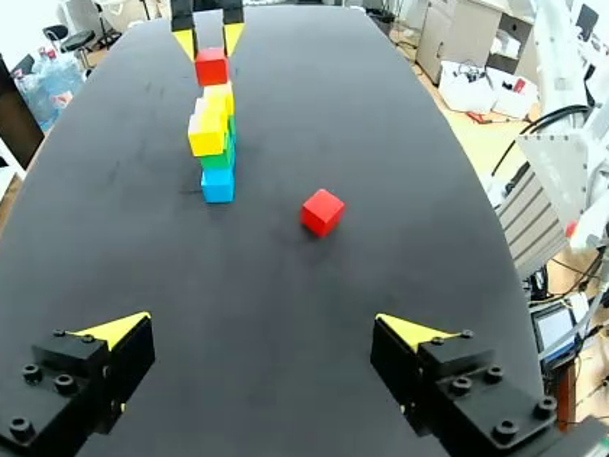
Operator: Is the red cube @ column 323, row 211 too wide to fit in a gripper that opens to 0.03 meters? Reply YES or NO.
Robot: YES
Operator: The green cube @ column 223, row 161 is where the red cube @ column 323, row 211 has to end up. Which way does it move, left or right?
Robot: left
